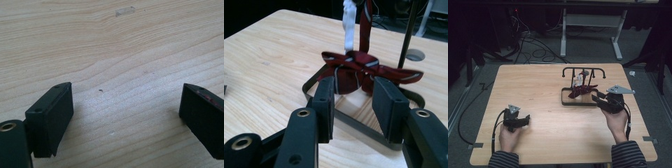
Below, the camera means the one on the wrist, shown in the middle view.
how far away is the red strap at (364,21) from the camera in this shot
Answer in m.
0.167 m
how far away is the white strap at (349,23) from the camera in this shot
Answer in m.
0.177 m
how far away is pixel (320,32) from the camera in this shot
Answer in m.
0.473 m
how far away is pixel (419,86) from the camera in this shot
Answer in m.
0.294 m
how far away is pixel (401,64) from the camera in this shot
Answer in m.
0.223 m
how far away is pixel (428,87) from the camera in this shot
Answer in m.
0.289 m
